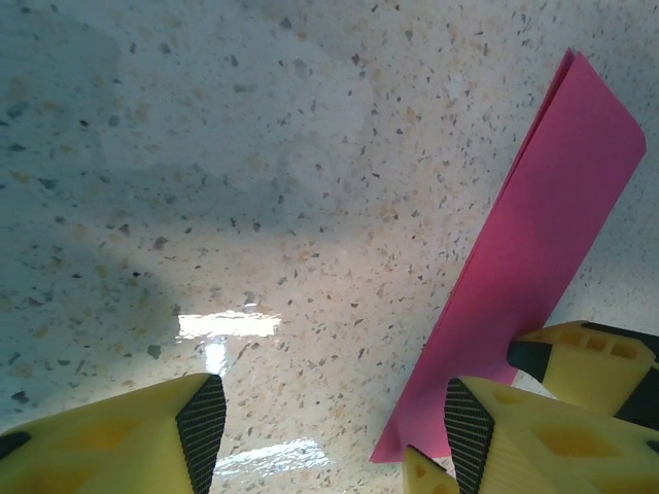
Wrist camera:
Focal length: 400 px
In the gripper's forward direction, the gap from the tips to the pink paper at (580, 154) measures 12cm.
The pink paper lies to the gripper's right.
